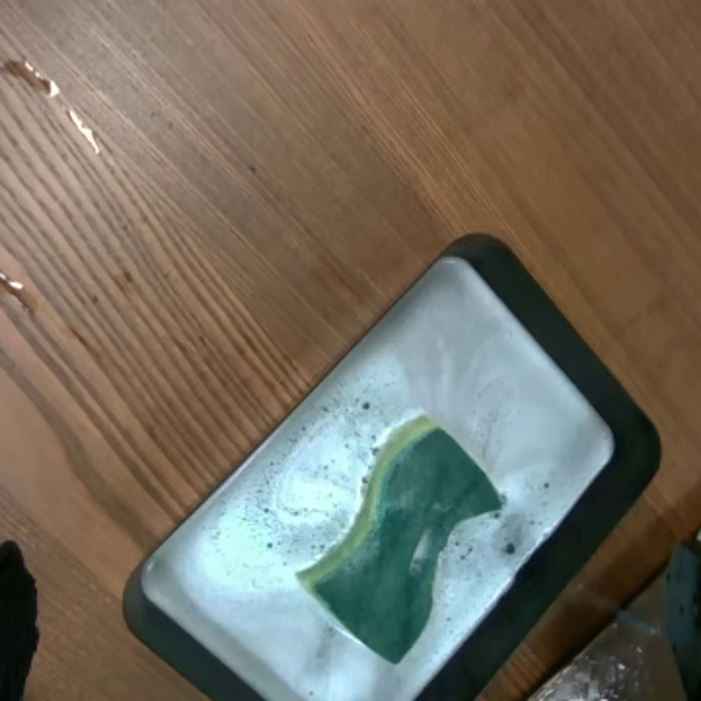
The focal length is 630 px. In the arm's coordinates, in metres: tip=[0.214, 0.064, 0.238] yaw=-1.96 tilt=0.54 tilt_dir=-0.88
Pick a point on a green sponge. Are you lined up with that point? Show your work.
Green sponge: pixel (429, 489)
Spot straight below the gripper: (217, 420)
Gap right in the picture ≈ 0.122 m
Gap up in the picture ≈ -0.043 m
Picture right, in the arm's axes = (cos(yaw), sin(yaw)) = (cos(-1.96), sin(-1.96)) = (-0.379, -0.925)
Picture up, in the arm's axes = (-sin(yaw), cos(yaw)) = (0.925, -0.379)
Move = gap right × picture right + gap up × picture up = 0.122 × (-0.379, -0.925) + (-0.043) × (0.925, -0.379) = (-0.086, -0.097) m
Goal = tip + move = (0.214, 0.064) + (-0.086, -0.097) = (0.128, -0.033) m
Length of the move = √((-0.086)² + (-0.097)²) = 0.130 m
Lined up (within 0.02 m)? 0.130 ≥ 0.02, so no
